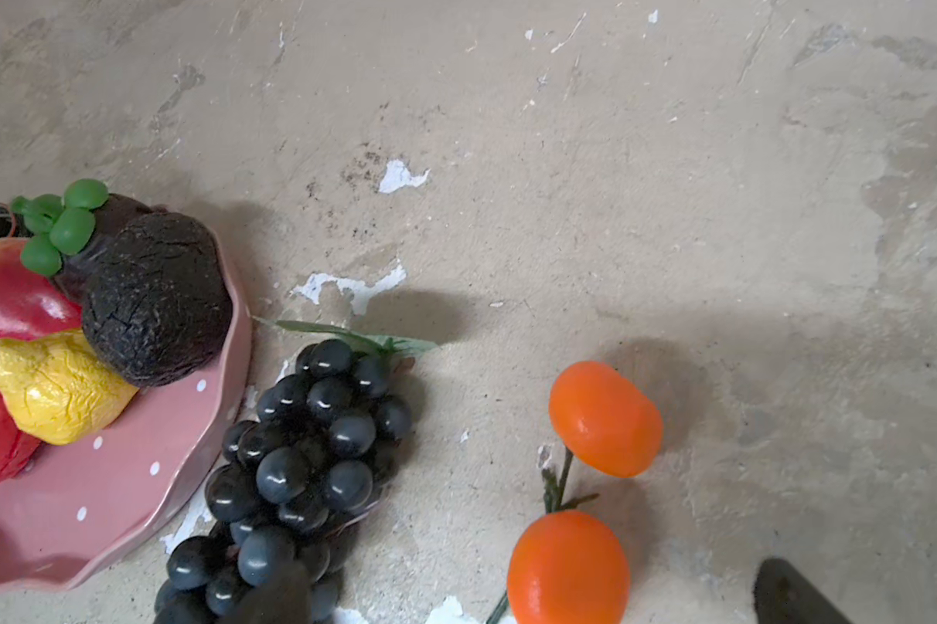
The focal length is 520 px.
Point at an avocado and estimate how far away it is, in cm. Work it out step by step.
Position in the image: (159, 310)
Endpoints: (132, 220), (174, 380)
Size in the image = sqrt((174 - 132)^2 + (380 - 220)^2) = 165 px
Actual size ≈ 7.6 cm
Depth = focal length * actual size / size in the image = 520 * 7.6 / 165 = 24.0 cm
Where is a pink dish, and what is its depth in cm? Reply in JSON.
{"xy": [35, 532], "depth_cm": 27.4}
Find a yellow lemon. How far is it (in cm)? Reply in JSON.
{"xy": [66, 393], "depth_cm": 24.7}
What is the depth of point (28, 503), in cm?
28.2
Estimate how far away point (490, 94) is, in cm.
30.0
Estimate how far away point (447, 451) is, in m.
0.233
